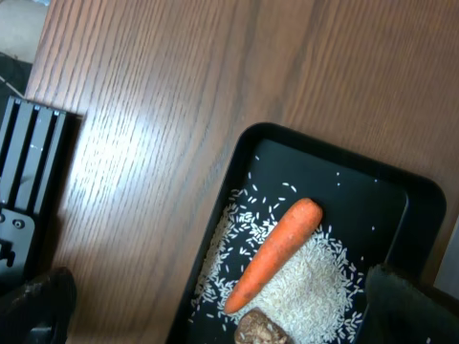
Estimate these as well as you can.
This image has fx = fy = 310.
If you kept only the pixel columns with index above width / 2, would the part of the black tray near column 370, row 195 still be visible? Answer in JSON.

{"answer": "yes"}

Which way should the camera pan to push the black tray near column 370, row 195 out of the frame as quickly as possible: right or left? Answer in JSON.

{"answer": "left"}

